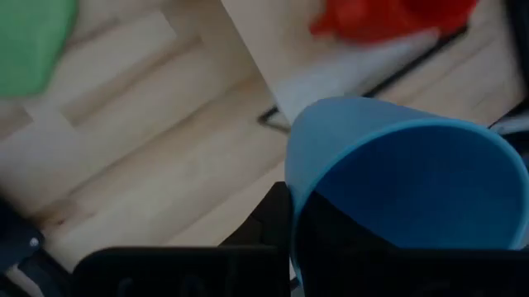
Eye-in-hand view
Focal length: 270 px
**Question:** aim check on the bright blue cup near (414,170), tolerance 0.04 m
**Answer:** No

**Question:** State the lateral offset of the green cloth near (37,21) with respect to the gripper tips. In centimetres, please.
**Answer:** That's 26.9 cm left.

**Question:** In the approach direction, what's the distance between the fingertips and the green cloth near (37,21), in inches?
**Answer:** 9.2 in or so.

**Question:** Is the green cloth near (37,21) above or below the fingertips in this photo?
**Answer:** The green cloth near (37,21) appears above the fingertips in the photo.

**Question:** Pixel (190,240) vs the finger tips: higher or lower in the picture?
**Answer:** Pixel (190,240) is lower in the picture.

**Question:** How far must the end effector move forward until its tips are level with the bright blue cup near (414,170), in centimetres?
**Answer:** Still 2.9 cm.

